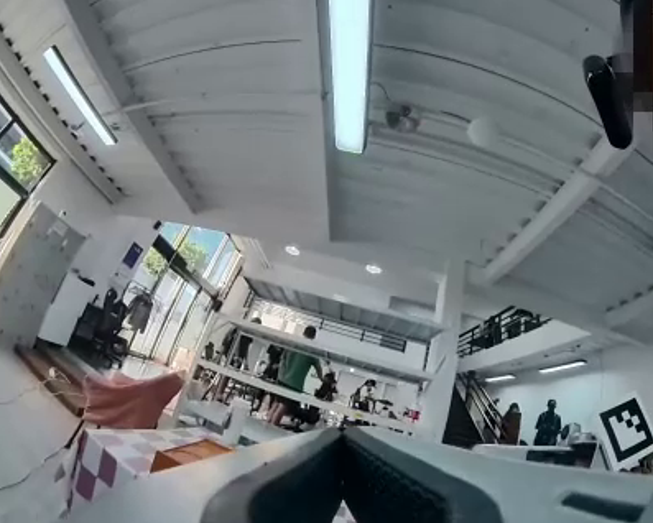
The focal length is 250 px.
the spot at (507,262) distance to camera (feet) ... 7.3
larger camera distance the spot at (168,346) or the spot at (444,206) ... spot at (168,346)
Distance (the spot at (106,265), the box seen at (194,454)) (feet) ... 16.1
